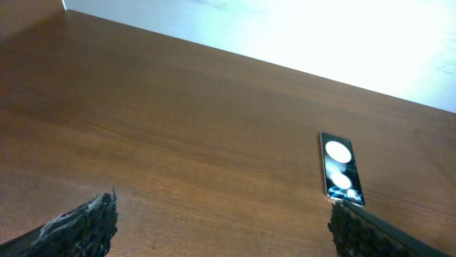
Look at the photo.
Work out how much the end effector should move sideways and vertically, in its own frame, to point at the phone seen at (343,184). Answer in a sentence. Move 8.4 inches right and 8.3 inches down.
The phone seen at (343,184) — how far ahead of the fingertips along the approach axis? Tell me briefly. Around 10.7 inches to go.
